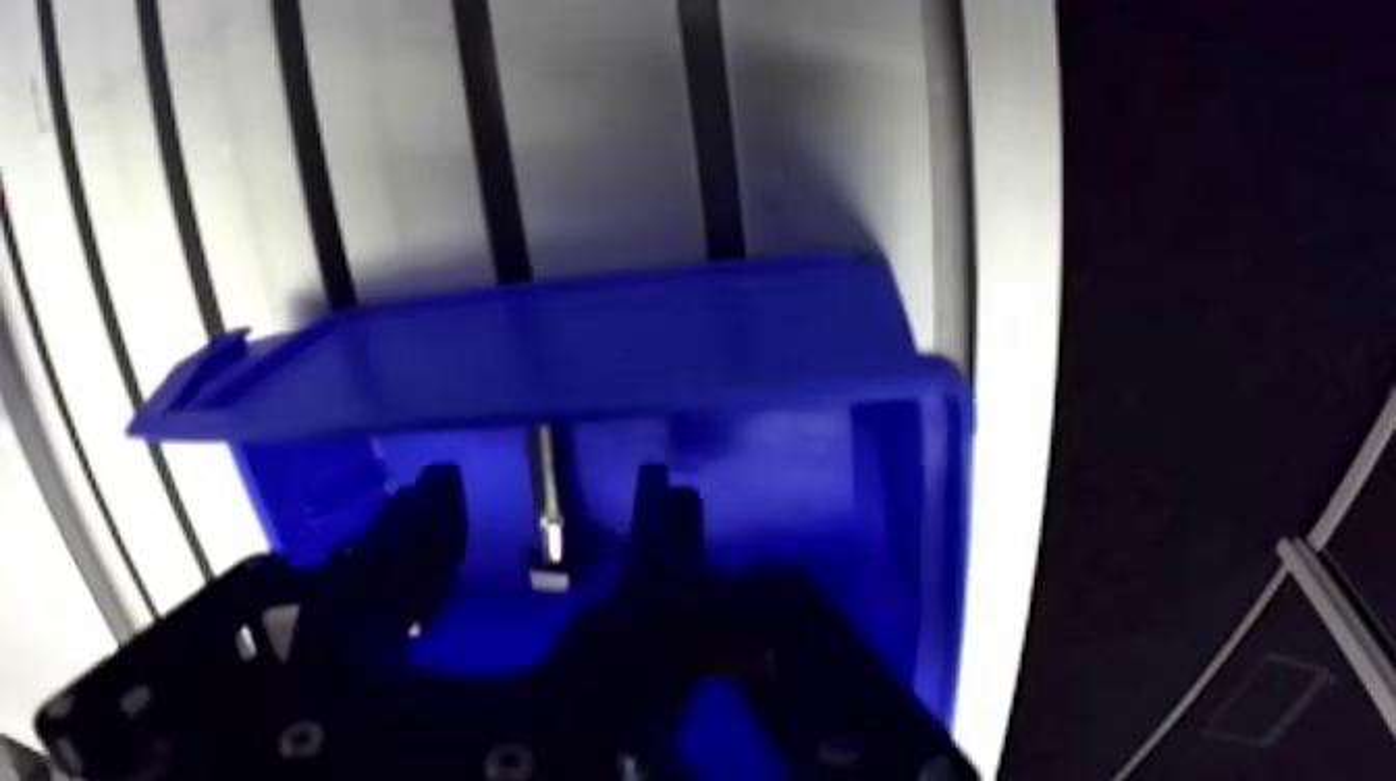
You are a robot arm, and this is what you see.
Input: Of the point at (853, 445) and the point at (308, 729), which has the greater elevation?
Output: The point at (308, 729).
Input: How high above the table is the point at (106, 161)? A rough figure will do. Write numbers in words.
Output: Zero millimetres.
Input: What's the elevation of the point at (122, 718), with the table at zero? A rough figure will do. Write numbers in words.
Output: One hundred twenty-three millimetres.
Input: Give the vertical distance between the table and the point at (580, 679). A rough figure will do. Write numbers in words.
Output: One hundred one millimetres.
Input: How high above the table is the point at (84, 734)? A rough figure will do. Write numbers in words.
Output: One hundred twenty-eight millimetres.
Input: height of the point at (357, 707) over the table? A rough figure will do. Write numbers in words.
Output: One hundred thirteen millimetres.
